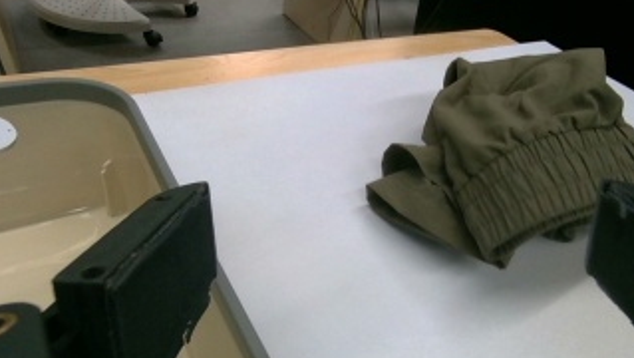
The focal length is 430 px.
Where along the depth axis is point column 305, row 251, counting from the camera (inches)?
Depth: 11.2 inches.

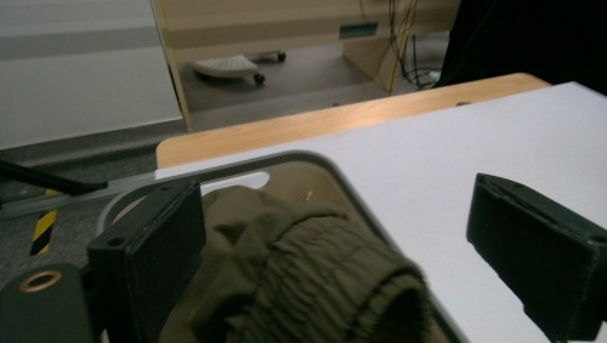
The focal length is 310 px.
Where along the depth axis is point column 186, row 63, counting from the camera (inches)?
Depth: 80.6 inches.

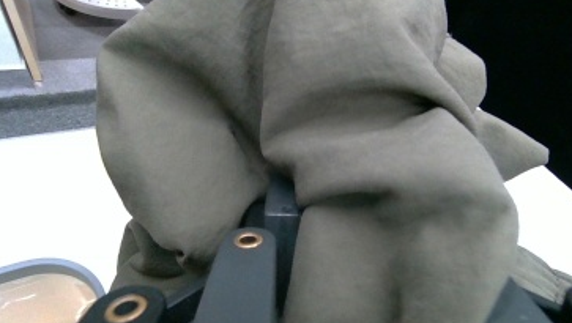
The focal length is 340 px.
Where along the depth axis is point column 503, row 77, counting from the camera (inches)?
Depth: 48.7 inches.

